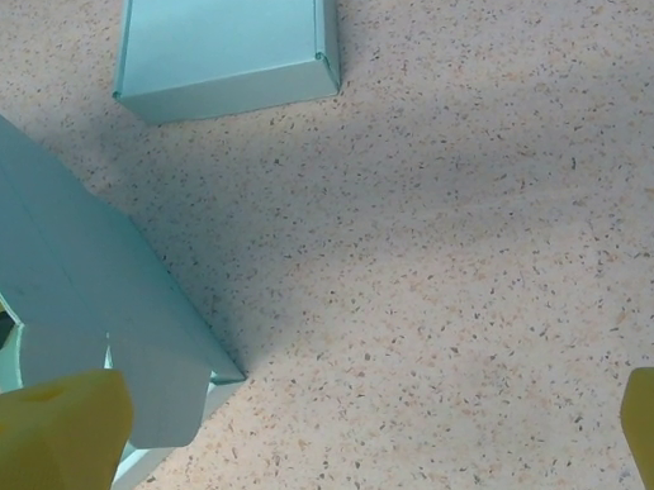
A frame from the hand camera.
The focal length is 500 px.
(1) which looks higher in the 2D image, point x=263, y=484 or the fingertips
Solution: the fingertips
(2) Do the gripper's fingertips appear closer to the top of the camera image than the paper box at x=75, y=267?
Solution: no
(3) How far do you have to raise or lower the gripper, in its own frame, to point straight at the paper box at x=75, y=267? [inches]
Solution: 1.3 down
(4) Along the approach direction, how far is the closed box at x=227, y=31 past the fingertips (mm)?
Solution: 285
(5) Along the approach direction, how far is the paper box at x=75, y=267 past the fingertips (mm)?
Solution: 92
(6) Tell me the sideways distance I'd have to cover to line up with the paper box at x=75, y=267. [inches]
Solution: 4.5 left
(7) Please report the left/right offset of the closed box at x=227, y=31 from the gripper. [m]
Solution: 0.097 left
